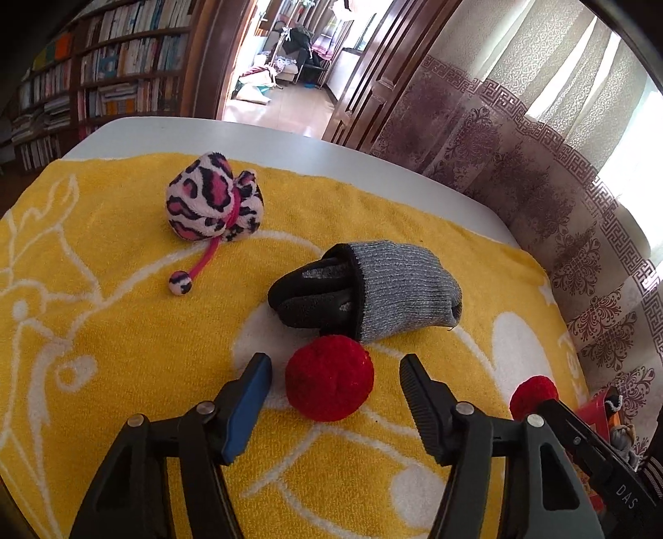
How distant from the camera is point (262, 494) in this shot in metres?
0.084

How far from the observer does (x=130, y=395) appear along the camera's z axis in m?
0.084

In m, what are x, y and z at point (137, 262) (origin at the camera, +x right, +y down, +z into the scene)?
(-0.122, -0.018, 0.121)

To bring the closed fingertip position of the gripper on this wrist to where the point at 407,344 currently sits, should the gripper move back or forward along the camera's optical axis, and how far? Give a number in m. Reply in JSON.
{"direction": "forward", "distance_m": 0.034}

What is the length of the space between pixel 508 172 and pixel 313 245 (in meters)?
0.519

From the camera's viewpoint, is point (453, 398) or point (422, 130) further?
point (422, 130)

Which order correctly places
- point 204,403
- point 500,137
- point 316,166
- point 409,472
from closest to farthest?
point 204,403, point 409,472, point 316,166, point 500,137

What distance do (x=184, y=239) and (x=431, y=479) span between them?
209 millimetres

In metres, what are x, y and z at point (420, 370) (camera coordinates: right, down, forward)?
(0.034, 0.032, 0.097)

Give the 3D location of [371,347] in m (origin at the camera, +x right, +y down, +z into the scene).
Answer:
(0.022, 0.034, 0.152)

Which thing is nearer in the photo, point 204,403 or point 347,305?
point 204,403

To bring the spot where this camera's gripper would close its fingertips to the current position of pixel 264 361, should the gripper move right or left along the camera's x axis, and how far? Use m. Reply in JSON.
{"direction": "left", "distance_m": 0.032}

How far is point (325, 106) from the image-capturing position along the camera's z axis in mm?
2778

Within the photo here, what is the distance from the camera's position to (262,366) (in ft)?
0.346

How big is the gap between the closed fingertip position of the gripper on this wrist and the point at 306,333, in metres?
0.022

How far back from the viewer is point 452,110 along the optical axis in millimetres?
522

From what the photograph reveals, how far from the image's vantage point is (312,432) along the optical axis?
110 mm

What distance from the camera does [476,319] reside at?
21.2cm

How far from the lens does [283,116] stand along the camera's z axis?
6.990ft

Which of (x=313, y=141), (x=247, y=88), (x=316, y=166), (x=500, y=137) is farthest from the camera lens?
(x=247, y=88)

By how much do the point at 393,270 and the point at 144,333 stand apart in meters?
0.134

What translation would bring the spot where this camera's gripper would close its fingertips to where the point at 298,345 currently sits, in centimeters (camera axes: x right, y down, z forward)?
(-2.0, -0.6, 0.6)

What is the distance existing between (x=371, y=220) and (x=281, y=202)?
0.088 m

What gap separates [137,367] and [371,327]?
0.395 feet

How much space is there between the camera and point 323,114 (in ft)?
8.304

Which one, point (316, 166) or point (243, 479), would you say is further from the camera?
point (316, 166)

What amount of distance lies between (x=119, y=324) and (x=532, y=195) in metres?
0.628
